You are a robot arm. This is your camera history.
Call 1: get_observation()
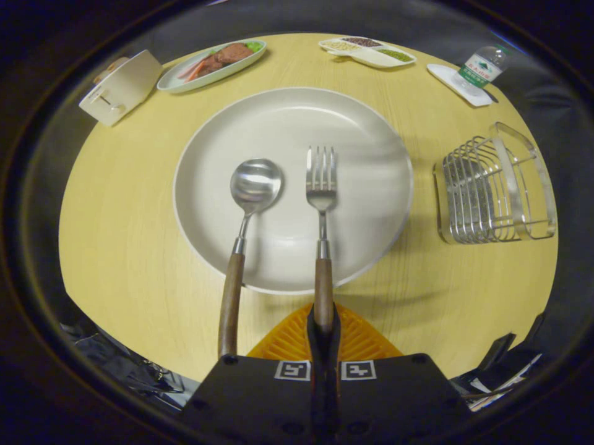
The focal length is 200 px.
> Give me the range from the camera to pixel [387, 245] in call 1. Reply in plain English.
Measured from the camera, pixel [387, 245] in call 1 is 5.3 inches away.
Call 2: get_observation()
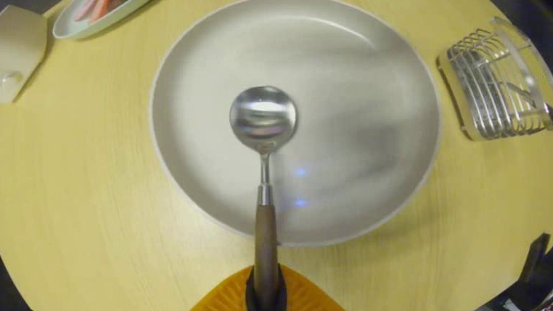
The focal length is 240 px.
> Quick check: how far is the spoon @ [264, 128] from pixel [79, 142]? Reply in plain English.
The Euclidean distance from the spoon @ [264, 128] to pixel [79, 142] measures 7.2 inches.
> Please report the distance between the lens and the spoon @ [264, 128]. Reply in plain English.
The estimated depth of the spoon @ [264, 128] from the camera is 6.0 inches.
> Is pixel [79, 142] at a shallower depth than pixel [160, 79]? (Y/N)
N
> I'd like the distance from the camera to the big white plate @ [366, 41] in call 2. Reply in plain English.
The photo places the big white plate @ [366, 41] in call 2 at a depth of 6.6 inches.
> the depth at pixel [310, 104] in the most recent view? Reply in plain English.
Pixel [310, 104] in the most recent view lies at roughly 6.6 inches from the camera.
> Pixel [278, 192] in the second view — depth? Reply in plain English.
The distance from the camera to pixel [278, 192] in the second view is 6.2 inches.
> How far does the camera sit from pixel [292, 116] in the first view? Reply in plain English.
Judging by eye, pixel [292, 116] in the first view is 7.2 inches from the camera.
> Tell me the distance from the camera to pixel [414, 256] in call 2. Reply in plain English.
From the lens, pixel [414, 256] in call 2 is about 6.0 inches away.
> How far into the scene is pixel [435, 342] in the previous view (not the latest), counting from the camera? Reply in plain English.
Pixel [435, 342] in the previous view (not the latest) has a depth from the camera of 5.3 inches.
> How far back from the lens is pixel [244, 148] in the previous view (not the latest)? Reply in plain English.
The camera is separated from pixel [244, 148] in the previous view (not the latest) by 7.0 inches.
